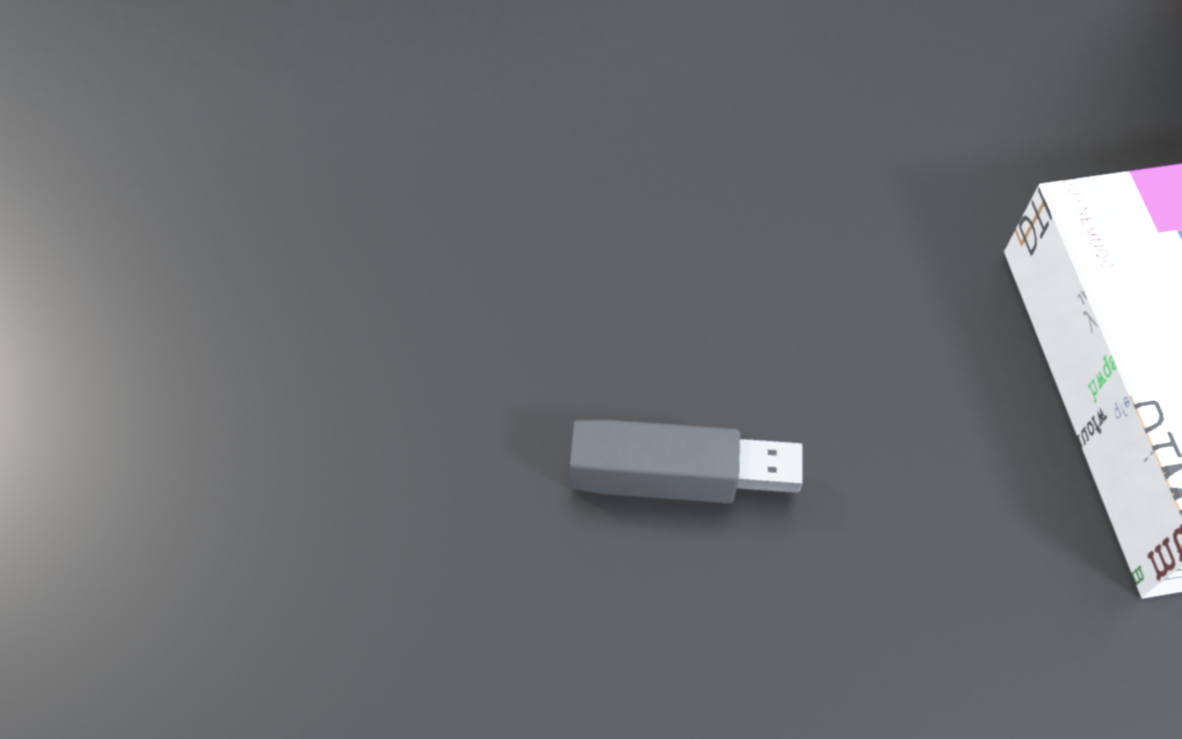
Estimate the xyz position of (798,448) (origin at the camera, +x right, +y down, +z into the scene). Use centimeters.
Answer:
(3.9, 1.5, 23.1)

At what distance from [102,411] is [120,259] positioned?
37 mm

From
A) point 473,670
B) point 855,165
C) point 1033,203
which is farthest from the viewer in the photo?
point 855,165

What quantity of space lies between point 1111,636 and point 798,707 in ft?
0.195

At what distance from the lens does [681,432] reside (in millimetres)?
230

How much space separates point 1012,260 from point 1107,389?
4.2cm

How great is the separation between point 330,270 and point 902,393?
4.81 inches

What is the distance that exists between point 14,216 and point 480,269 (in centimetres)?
10.4

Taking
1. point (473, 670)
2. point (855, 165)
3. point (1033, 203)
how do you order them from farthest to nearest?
point (855, 165)
point (1033, 203)
point (473, 670)

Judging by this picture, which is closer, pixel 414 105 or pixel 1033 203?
pixel 1033 203

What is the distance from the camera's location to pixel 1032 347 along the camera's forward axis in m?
0.253

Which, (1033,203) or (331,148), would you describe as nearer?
(1033,203)

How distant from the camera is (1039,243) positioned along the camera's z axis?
0.809 feet

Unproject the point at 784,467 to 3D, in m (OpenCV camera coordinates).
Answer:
(0.036, 0.018, 0.229)

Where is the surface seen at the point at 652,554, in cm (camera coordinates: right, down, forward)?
(1.2, 3.5, 23.2)

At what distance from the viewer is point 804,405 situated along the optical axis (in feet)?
0.810

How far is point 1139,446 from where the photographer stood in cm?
21.9

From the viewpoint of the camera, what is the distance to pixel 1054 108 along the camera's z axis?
0.283 meters

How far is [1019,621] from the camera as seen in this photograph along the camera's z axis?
0.740 feet

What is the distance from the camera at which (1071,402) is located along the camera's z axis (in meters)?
0.243

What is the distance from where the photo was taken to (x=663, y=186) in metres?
0.273

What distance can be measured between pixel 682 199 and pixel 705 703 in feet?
0.361
